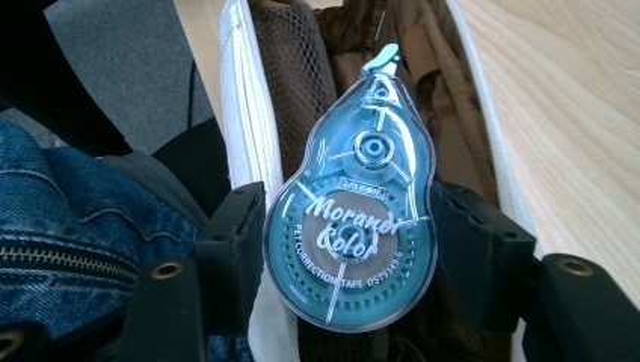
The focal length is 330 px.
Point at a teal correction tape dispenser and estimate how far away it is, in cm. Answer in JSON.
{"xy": [352, 216], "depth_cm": 8.9}
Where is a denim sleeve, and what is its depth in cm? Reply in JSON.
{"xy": [68, 242], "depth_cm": 14.8}
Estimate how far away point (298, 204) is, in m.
0.091
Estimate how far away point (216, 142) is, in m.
0.325
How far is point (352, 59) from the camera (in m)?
0.236
